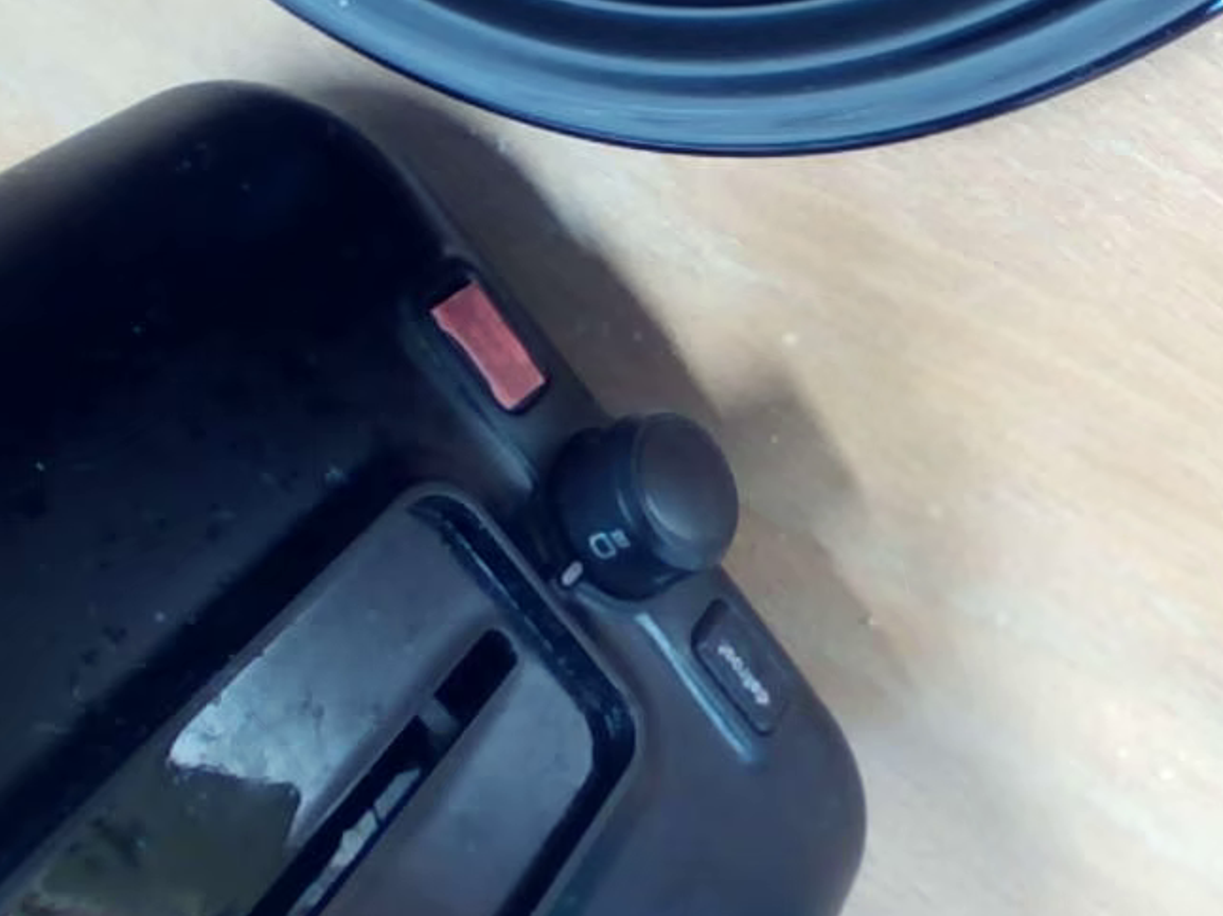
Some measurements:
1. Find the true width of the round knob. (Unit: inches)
~1.4 inches.
